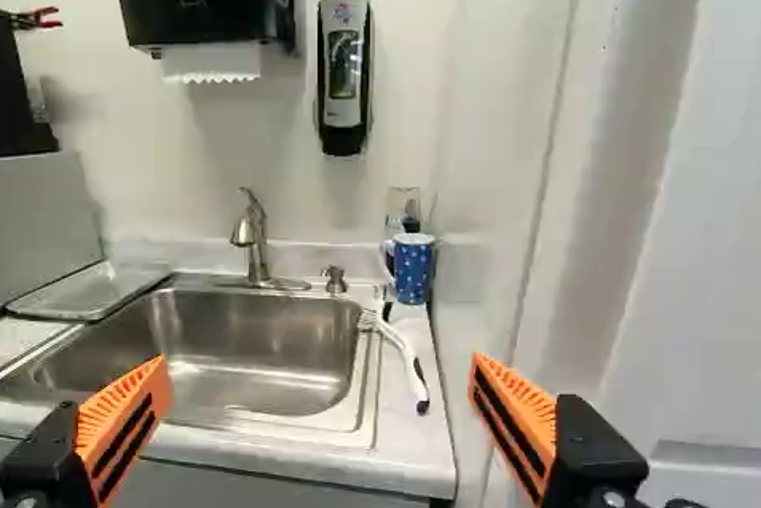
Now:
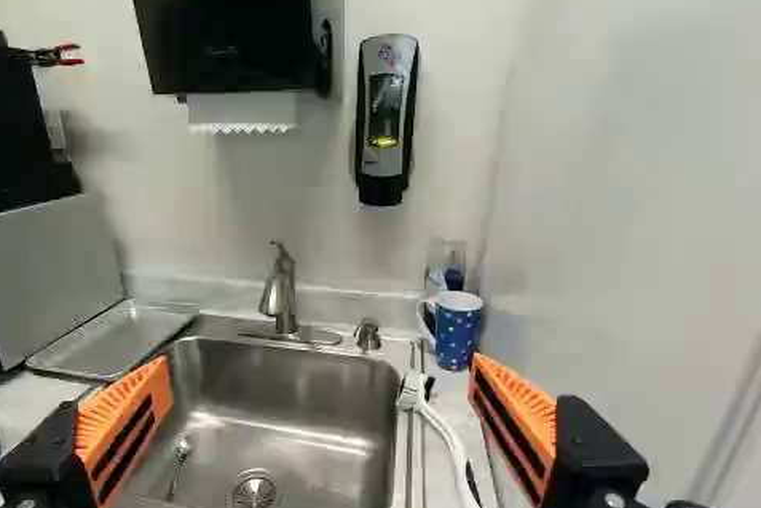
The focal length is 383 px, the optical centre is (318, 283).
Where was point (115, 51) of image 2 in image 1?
[92, 18]
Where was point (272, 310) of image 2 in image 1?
[242, 240]
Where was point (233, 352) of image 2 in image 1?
[209, 300]
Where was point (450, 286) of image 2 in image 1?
[407, 229]
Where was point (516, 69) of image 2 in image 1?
[455, 26]
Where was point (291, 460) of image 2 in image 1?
[264, 397]
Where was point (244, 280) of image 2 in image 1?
[218, 238]
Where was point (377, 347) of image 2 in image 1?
[343, 290]
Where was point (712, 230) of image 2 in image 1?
[537, 43]
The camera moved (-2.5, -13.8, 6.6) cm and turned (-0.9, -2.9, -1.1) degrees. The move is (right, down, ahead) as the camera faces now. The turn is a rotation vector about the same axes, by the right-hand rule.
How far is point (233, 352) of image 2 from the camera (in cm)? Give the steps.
Match in image 1: (209, 300)
Lens distortion: small
Without the rotation = (209, 300) rotated by (0.9, 2.9, 1.1) degrees = (229, 292)
Parallax in y = 292 - 352 = -60 px
Pixels from centre = 292 - 283 = 9 px
Depth = (focal length * move down - pixels from centre * move ahead) / parallax = (383 * (-13.8) - 9 * 6.6) / (-60) = (-5285.4 - 59.4) / (-60) = -5344.8 / (-60) = 89.1 cm
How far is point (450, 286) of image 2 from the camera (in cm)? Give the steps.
Match in image 1: (407, 229)
Lens distortion: small
Without the rotation = (407, 229) rotated by (0.9, 2.9, 1.1) degrees = (429, 224)
Parallax in y = 224 - 286 = -62 px
Pixels from centre = 224 - 283 = -59 px
Depth = (focal length * move down - pixels from centre * move ahead) / parallax = (383 * (-13.8) - (-59) * 6.6) / (-62) = (-5285.4 - (-389.4)) / (-62) = -4896 / (-62) = 79.0 cm
